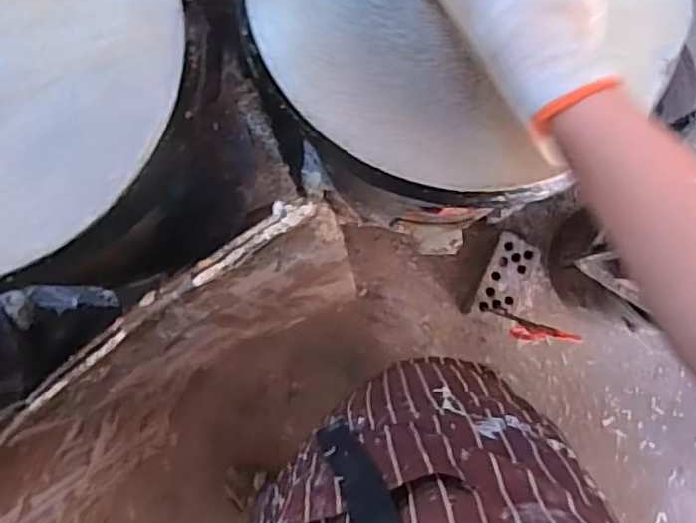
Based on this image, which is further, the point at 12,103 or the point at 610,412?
the point at 610,412

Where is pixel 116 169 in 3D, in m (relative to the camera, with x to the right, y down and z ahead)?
(-0.180, -0.074, 0.507)

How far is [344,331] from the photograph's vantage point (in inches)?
53.41

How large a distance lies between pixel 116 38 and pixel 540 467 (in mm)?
482

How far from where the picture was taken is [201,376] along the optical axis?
135.7 cm

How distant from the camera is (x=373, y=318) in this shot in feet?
4.461

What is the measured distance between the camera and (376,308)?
135.9cm

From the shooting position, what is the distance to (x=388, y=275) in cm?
140.4

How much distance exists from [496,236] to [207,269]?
2.846ft

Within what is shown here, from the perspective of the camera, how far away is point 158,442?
1354 mm

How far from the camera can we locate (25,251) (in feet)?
1.642

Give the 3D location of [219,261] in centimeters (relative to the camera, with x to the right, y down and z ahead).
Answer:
(-11.9, -0.3, 60.7)

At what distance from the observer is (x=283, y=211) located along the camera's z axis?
24.09 inches

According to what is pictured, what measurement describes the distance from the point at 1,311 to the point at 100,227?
20.69 inches

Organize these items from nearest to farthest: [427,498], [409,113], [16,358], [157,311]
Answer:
[427,498]
[409,113]
[157,311]
[16,358]

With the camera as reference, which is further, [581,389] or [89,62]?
[581,389]

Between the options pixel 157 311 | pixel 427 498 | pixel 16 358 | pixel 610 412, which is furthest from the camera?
pixel 610 412

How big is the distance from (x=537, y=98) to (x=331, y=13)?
251mm

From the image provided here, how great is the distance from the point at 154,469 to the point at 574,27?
1273mm

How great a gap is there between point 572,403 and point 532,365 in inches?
4.80

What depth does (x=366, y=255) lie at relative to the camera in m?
1.408

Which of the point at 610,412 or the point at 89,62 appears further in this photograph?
the point at 610,412

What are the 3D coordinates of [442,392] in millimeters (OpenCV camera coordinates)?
(111, 149, 731)
